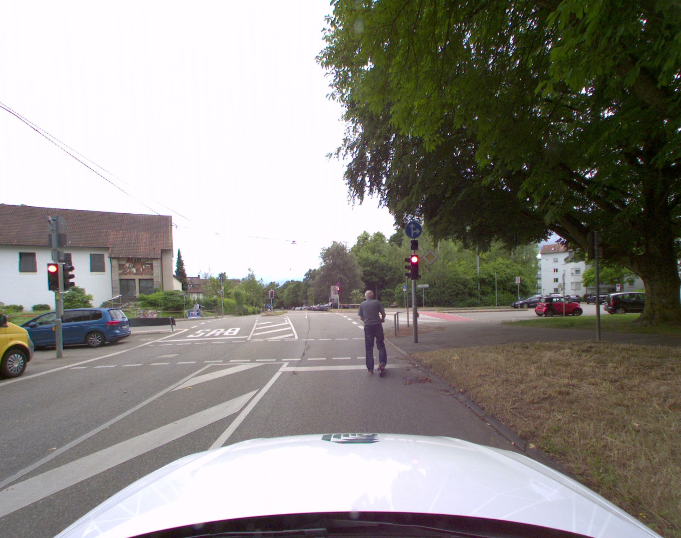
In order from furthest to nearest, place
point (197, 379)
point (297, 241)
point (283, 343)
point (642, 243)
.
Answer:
1. point (297, 241)
2. point (642, 243)
3. point (283, 343)
4. point (197, 379)

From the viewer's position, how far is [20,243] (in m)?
39.2

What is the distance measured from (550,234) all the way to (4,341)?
66.9ft

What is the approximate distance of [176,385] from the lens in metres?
6.40

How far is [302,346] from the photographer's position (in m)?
12.0

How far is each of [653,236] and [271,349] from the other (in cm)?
1380

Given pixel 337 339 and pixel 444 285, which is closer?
pixel 337 339

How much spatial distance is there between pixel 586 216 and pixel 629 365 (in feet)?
37.0

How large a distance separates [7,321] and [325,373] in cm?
721

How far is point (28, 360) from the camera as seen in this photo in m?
8.32

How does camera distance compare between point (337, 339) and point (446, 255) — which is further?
point (446, 255)

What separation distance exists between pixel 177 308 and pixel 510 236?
109 feet

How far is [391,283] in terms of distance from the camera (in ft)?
205

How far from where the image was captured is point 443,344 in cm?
1085

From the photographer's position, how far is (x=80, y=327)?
13690 mm

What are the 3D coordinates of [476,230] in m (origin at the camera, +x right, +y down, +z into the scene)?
(6.50, -1.74, 16.50)

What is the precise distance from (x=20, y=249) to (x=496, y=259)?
6059 cm

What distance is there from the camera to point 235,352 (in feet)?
35.4

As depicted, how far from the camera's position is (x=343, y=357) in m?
9.37

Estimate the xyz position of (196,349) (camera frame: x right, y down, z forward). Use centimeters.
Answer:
(-506, 281, 1190)

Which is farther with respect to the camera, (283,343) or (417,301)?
(417,301)

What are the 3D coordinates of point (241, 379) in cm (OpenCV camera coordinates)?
(-201, 222, 679)

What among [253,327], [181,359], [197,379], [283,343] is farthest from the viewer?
[253,327]
